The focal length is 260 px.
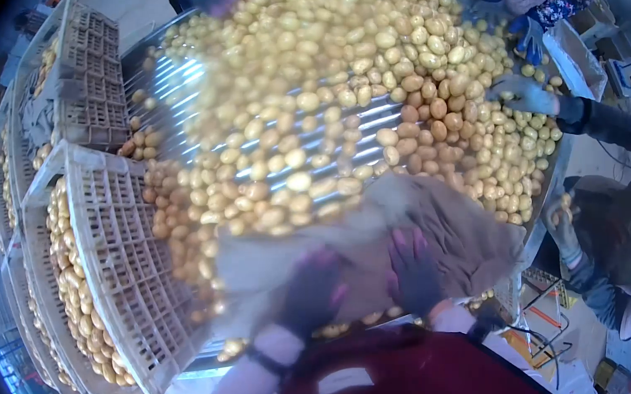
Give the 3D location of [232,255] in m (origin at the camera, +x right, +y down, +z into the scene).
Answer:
(-0.172, 0.117, 0.497)

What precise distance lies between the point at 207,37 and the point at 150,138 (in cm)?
29.5

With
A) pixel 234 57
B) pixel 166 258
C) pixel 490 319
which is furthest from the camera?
pixel 166 258

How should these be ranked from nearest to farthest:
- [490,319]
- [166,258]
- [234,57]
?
[490,319] → [234,57] → [166,258]

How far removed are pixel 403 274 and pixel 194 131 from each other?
55.1 centimetres

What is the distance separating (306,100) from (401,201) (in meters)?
0.282

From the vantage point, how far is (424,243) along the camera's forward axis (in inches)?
18.16

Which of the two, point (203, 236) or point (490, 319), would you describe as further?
point (203, 236)

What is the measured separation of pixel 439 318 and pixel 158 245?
649 millimetres

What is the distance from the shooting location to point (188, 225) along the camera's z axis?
20.60 inches

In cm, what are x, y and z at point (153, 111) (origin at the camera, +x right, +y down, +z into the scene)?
(-44.3, -23.1, 56.3)

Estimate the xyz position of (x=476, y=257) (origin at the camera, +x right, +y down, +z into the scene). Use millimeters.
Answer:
(334, 126, 447)

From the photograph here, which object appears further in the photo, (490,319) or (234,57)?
(234,57)

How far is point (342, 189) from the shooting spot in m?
0.502

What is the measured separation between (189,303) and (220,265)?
0.168m

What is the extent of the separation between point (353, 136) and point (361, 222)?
174 mm

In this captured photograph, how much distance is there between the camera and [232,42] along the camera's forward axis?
0.498 meters

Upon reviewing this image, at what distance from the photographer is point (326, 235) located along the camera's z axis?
473 millimetres

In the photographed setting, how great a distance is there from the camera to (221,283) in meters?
0.499

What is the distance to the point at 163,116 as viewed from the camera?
0.562 meters

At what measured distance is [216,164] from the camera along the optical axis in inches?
20.84

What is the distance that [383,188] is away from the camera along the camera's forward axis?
479mm

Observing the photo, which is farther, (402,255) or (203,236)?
(203,236)
